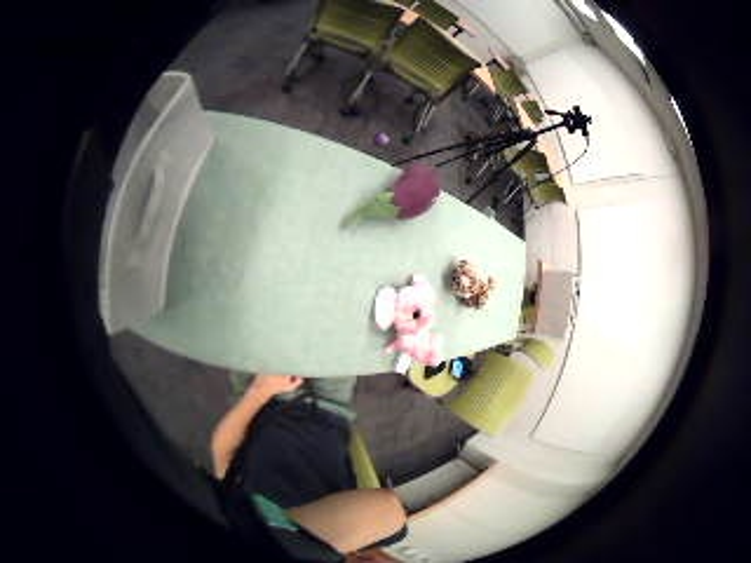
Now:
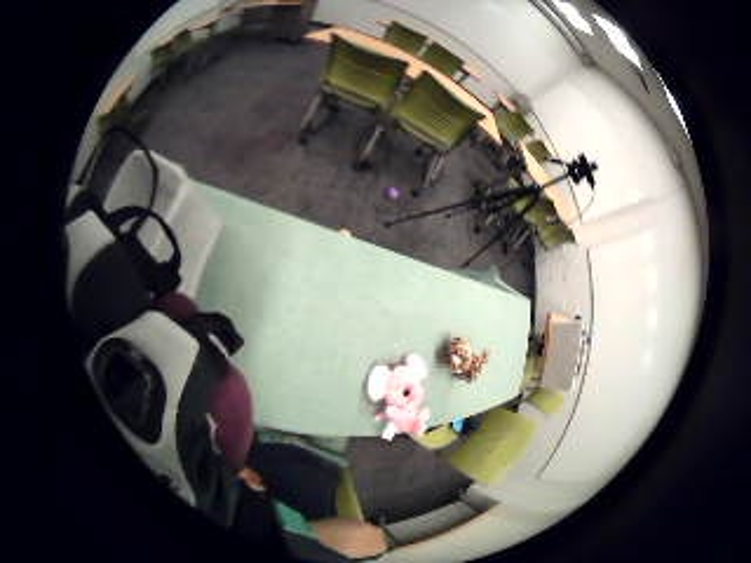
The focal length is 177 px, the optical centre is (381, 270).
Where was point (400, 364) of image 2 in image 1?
[407, 285]
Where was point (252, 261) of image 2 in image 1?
[245, 173]
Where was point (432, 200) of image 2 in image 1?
[424, 147]
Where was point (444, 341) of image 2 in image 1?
[450, 264]
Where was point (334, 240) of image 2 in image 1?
[334, 147]
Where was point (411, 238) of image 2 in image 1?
hidden
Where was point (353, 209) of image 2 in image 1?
hidden
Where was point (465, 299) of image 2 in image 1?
[467, 227]
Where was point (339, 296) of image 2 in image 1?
[342, 207]
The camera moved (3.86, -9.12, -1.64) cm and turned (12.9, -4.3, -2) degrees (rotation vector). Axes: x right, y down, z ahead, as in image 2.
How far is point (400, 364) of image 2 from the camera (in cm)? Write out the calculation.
Same point in image 1: (407, 285)
Lens distortion: too large to triangulate
Depth ≈ 36.2 cm
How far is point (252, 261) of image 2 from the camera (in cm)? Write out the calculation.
Same point in image 1: (245, 173)
Lens distortion: too large to triangulate
Depth ≈ 26.9 cm
